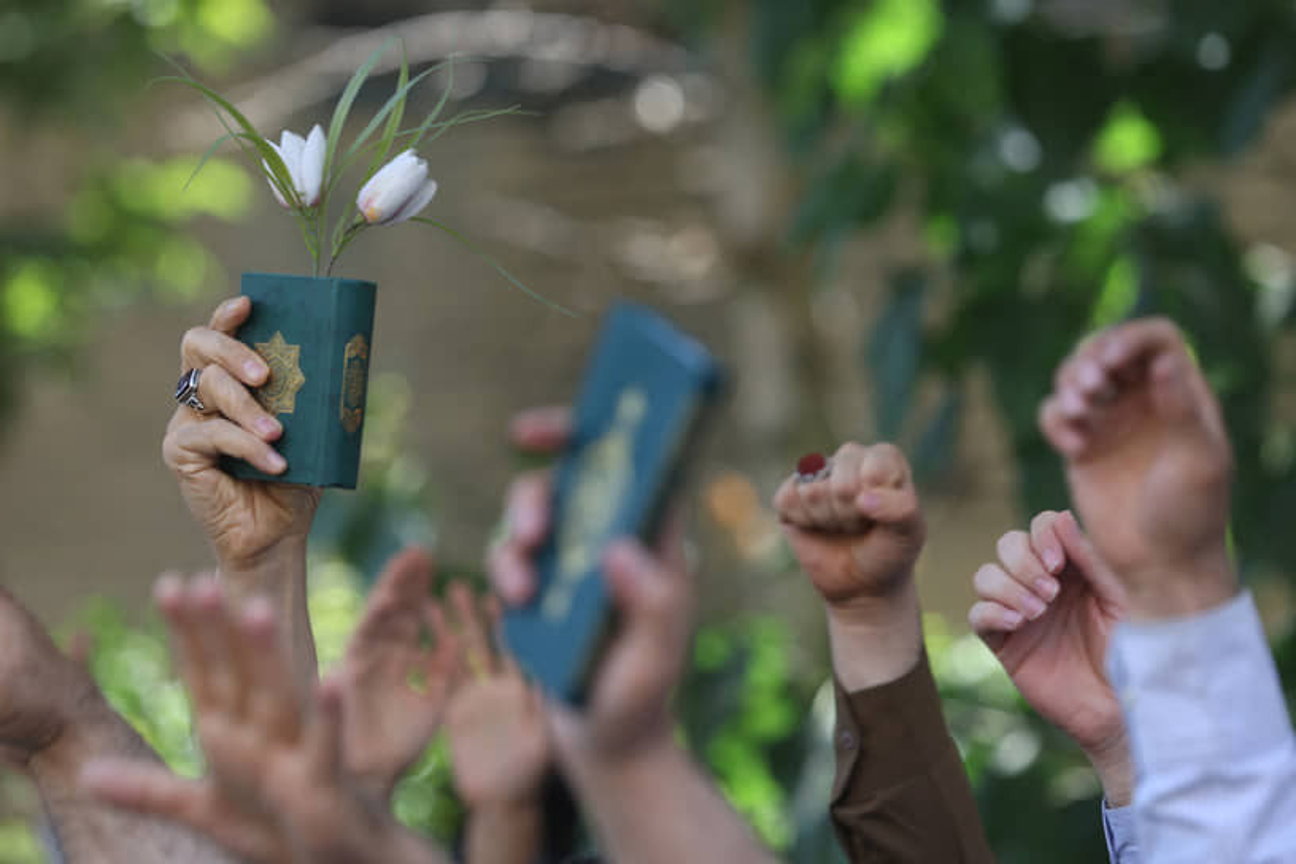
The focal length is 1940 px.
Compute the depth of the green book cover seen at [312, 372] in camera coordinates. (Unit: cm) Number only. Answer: 112.3
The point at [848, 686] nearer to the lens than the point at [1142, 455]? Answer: no
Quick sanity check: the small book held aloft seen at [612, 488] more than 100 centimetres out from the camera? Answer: no
